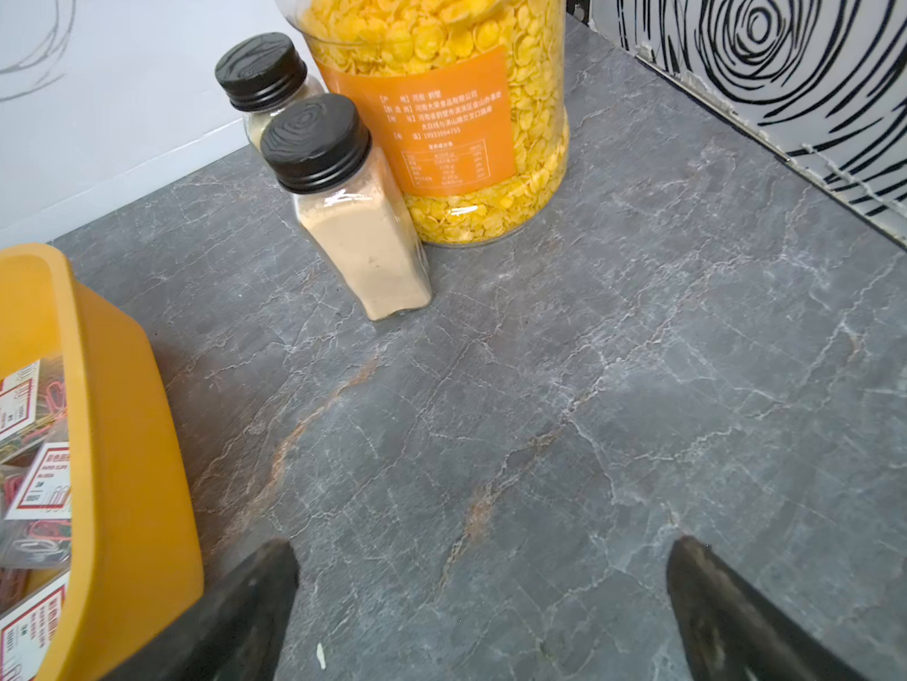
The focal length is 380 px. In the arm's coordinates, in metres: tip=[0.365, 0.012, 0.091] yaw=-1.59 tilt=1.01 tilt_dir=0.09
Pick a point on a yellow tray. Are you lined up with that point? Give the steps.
Yellow tray: at (143, 551)
Where the gripper would land if it went straight down: (516, 569)
Offset right in the picture ~ -0.142 m
Offset up in the picture ~ 0.002 m
Picture right, in the arm's axes = (cos(yaw), sin(yaw)) = (cos(-1.59), sin(-1.59)) = (-0.019, -1.000)
Picture up, in the arm's axes = (-sin(yaw), cos(yaw)) = (1.000, -0.019)
Move = offset right * picture right + offset up * picture up = -0.142 * (-0.019, -1.000) + 0.002 * (1.000, -0.019) = (0.005, 0.142) m
Target = tip + move = (0.365, 0.012) + (0.005, 0.142) = (0.370, 0.154) m
Length of the move = sqrt(0.005**2 + 0.142**2) = 0.142 m
Lined up (within 0.02 m)? 0.142 >= 0.02, so no
